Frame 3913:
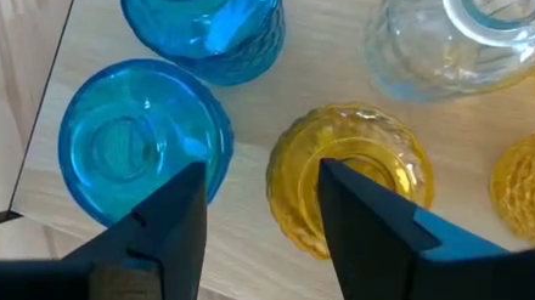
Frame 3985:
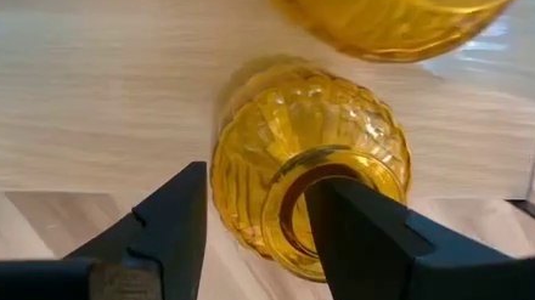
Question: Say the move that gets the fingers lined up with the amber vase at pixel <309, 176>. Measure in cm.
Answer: 1.1 centimetres right, 0.4 centimetres up

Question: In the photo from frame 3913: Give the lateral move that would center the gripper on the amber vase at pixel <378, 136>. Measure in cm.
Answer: 3.9 centimetres right

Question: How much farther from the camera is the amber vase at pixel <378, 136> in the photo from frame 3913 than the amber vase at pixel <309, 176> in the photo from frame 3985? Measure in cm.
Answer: 2.8 centimetres

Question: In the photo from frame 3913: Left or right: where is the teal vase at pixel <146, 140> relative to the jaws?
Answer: left

